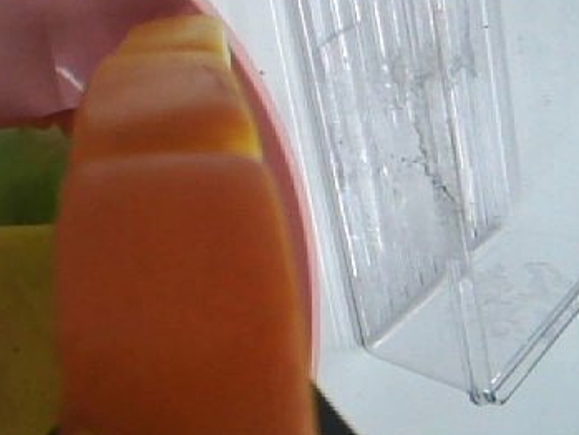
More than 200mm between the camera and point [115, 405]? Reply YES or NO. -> NO
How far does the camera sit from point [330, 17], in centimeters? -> 27.7cm
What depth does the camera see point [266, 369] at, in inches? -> 2.6in
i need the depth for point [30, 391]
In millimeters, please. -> 125mm
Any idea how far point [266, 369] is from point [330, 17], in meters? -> 0.227m
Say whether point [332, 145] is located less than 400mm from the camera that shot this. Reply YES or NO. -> YES
